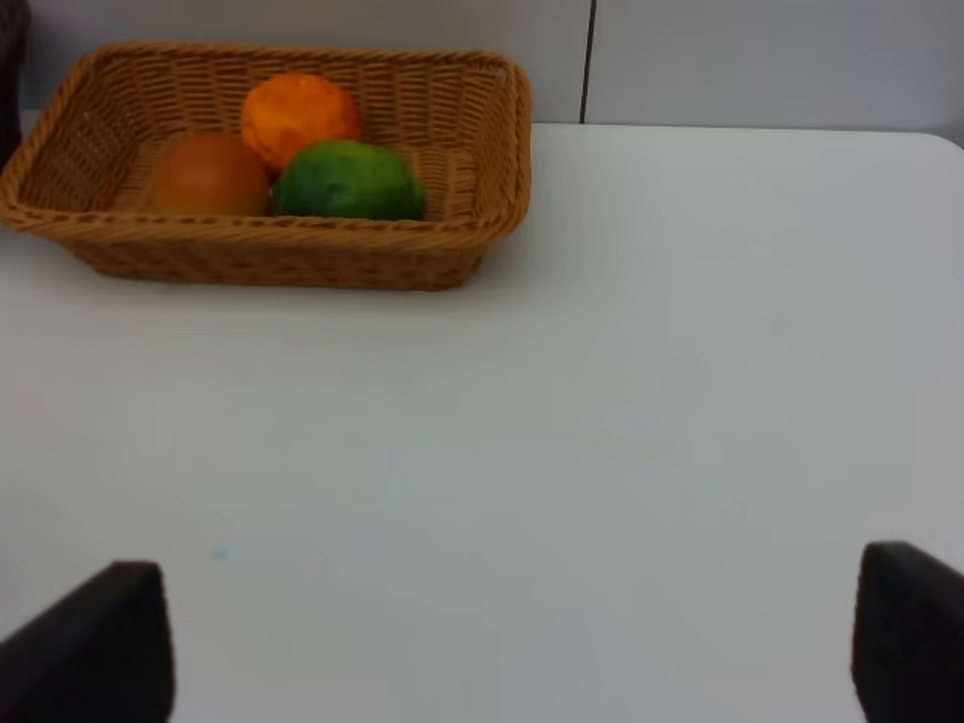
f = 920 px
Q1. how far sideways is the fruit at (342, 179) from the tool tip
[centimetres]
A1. 7.0 cm to the left

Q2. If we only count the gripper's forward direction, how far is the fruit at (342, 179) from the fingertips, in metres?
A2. 0.418 m

